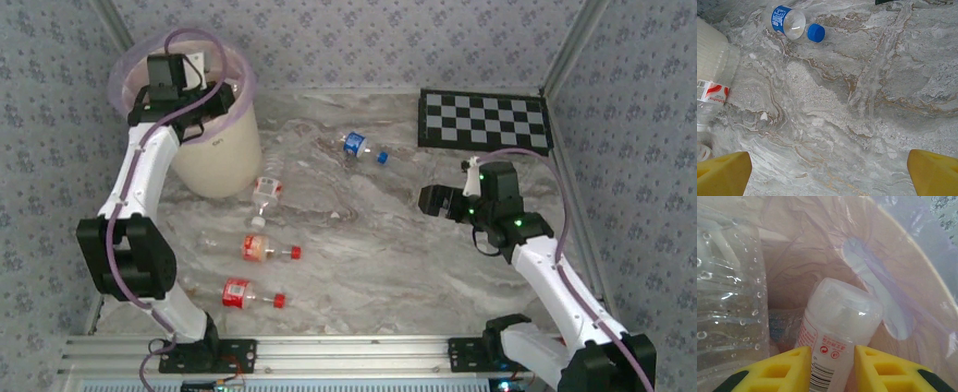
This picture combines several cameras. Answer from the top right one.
I need to point straight at the blue-capped bottle located at 791,23. How much left/right, how much up/down?
Options: left by 2.8 in, up by 2.8 in | right by 2.8 in, down by 2.8 in | left by 2.8 in, down by 2.8 in | right by 2.8 in, up by 2.8 in
left by 2.8 in, up by 2.8 in
How deep is the blue-capped bottle located at 791,23 relative to the fingertips, in the gripper's pointing direction?
Options: 20.2 in | 10.4 in
10.4 in
